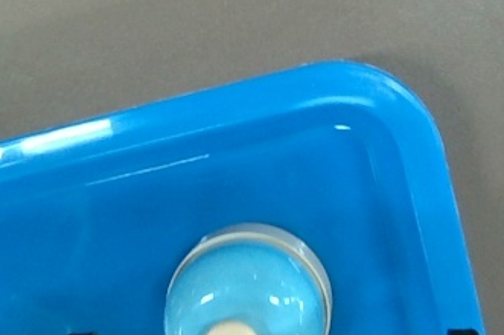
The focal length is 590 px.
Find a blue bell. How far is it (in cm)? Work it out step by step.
Pixel: (245, 317)
Edge pixels: (165, 313), (331, 313)
Span in the image = 331 - 165 = 166 px
Actual span ≈ 6.0 cm
Depth = focal length · actual span / span in the image = 590 · 6.0 / 166 = 21.3 cm
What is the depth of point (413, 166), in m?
0.198
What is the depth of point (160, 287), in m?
0.240
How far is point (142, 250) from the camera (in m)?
0.239
